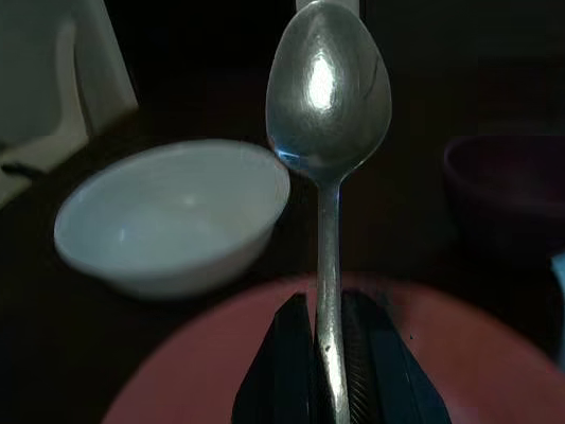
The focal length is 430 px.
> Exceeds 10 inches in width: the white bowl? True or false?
false
